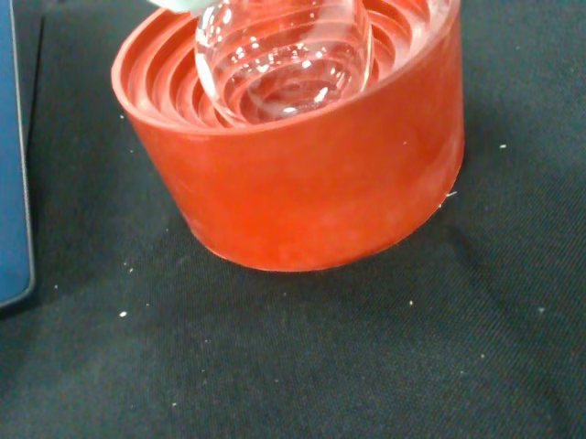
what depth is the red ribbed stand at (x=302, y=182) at Somewhere near 12.9 cm.
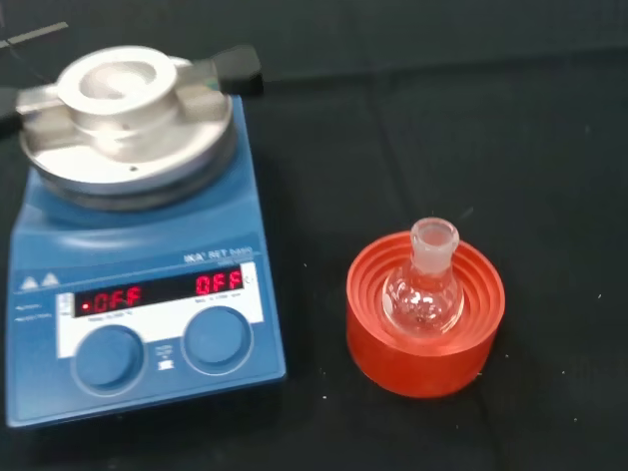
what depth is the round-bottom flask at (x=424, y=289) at Somewhere near 35.2 cm.
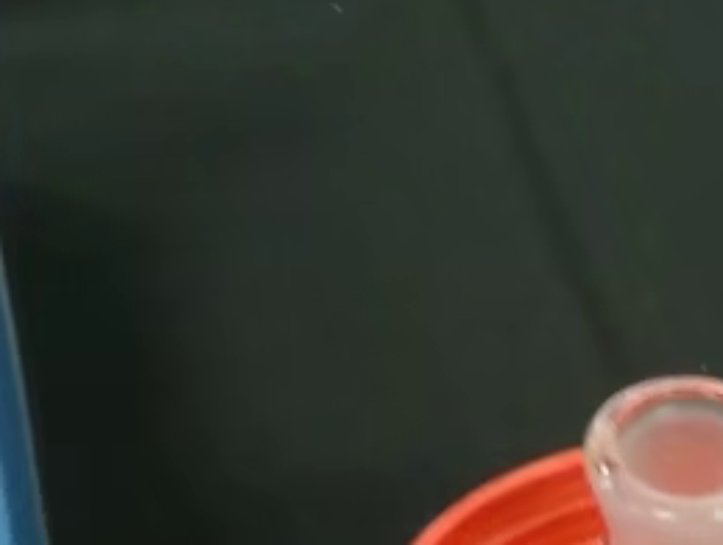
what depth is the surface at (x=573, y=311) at Somewhere near 36.9 cm.
